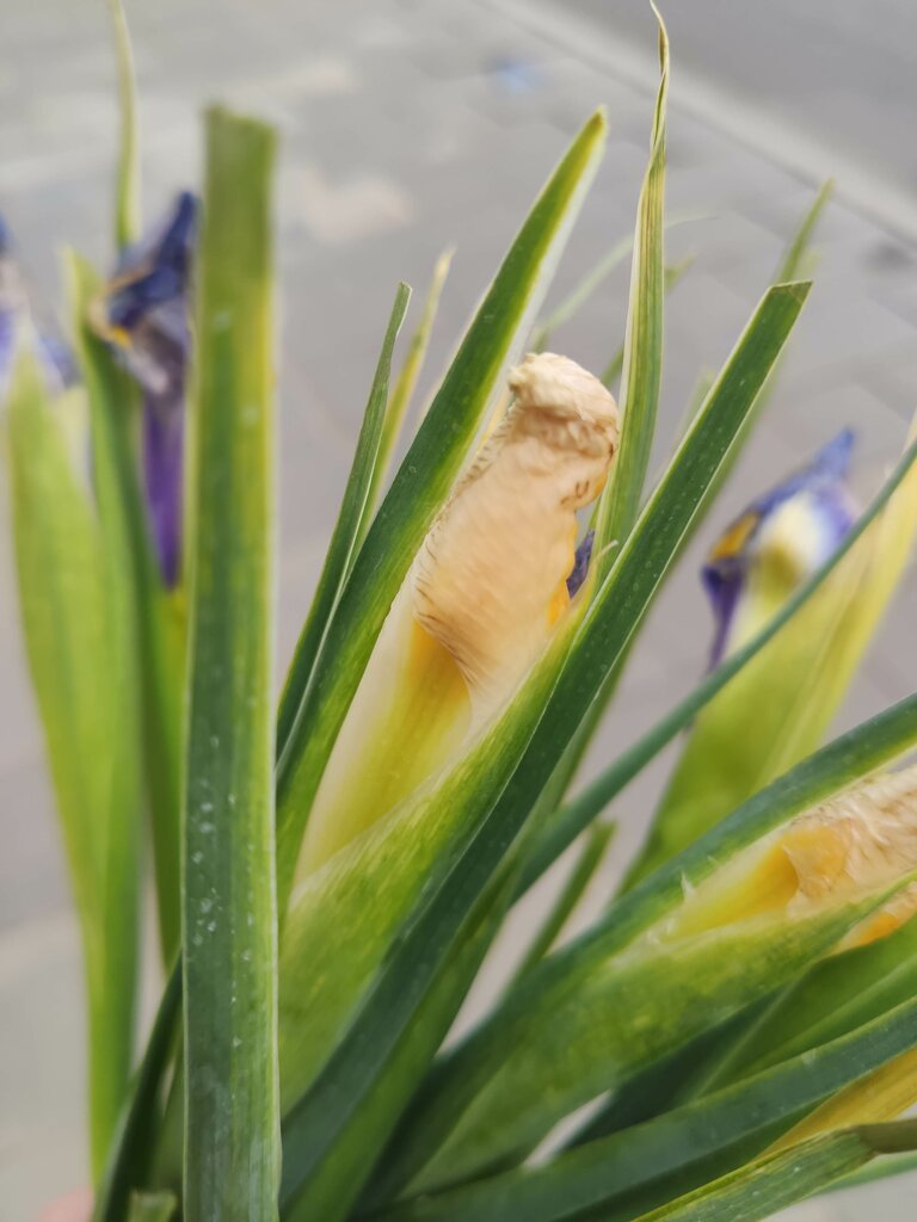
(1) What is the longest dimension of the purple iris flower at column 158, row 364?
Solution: Based on the photo, the length of the purple iris flower at column 158, row 364 is estimated at 6.1 cm.
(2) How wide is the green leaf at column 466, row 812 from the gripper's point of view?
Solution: In reality, the green leaf at column 466, row 812 is 1.2 cm wide.
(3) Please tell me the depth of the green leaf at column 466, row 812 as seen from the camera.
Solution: Along the camera's viewing axis, the green leaf at column 466, row 812 is 19.0 cm out.
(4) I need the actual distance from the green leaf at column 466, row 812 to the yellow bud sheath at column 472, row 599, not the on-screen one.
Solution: The actual distance between the green leaf at column 466, row 812 and the yellow bud sheath at column 472, row 599 is close to 2.7 cm.
